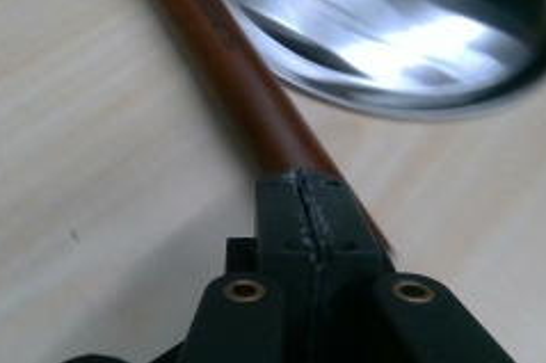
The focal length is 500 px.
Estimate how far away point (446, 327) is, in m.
0.063
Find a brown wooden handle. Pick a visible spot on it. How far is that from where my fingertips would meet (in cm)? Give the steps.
Where the fingertips would meet: at (296, 213), depth ≈ 11.4 cm
Brown wooden handle: at (234, 76), depth ≈ 12.1 cm
Ahead = object depth − fingertip depth = 12.1 − 11.4 = 0.7 cm
Right of the fingertips ≈ -1.4 cm
Down from the fingertips ≈ -3.3 cm
Distance = √(ahead² + right² + down²) = √(0.7² + (-1.4)² + (-3.3)²) = 3.7 cm
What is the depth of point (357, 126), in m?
0.147
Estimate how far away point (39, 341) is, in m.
0.111
